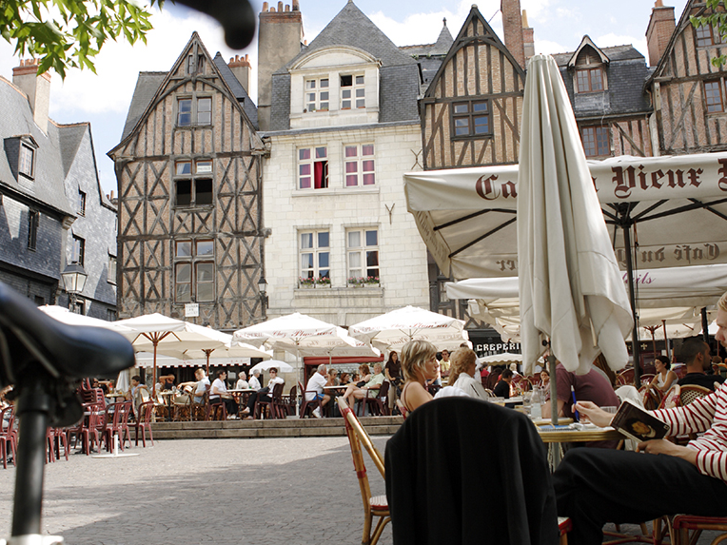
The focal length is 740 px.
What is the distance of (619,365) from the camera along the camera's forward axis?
3.46 metres

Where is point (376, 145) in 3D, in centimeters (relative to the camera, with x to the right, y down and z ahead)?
(44, -427, 2464)

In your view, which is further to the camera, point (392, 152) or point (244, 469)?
point (392, 152)

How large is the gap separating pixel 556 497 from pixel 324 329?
13525 mm

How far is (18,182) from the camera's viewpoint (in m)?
27.6

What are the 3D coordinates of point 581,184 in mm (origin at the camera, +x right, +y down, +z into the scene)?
(1169, -468, 3905)

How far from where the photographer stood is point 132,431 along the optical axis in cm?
1639

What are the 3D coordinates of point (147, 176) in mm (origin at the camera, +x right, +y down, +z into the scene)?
(-7192, -3213, 24795)

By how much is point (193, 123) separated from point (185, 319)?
6683mm

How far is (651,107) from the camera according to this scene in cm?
2338

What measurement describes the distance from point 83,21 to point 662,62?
71.8 feet

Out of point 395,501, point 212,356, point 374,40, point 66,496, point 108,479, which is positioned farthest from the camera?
point 374,40

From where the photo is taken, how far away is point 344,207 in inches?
952

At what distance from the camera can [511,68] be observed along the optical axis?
2342cm

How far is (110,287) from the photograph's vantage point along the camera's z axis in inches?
1351

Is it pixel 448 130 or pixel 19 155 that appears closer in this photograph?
pixel 448 130

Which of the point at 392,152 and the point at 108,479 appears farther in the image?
the point at 392,152

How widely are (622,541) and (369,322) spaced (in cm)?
1226

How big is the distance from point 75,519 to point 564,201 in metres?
4.50

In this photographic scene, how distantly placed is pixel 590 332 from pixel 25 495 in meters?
3.42

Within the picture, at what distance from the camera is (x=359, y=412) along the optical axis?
56.9ft

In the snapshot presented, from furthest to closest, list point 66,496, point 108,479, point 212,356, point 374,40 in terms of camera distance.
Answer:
point 374,40 → point 212,356 → point 108,479 → point 66,496

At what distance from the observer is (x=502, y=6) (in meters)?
25.8
